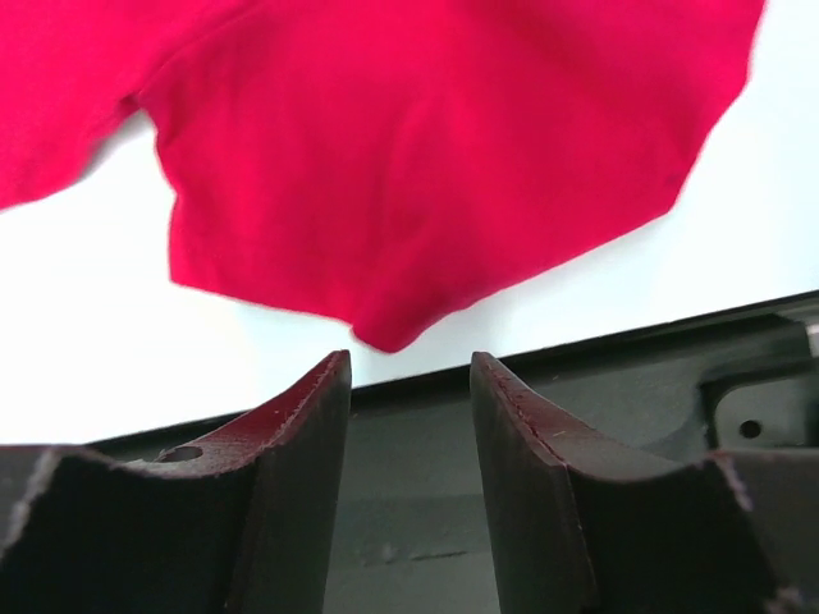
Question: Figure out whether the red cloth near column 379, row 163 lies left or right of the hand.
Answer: Left

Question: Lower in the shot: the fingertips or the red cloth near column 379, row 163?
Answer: The fingertips

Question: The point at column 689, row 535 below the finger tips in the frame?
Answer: Yes

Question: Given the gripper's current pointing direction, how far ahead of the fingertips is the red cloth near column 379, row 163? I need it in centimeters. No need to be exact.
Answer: 6 cm

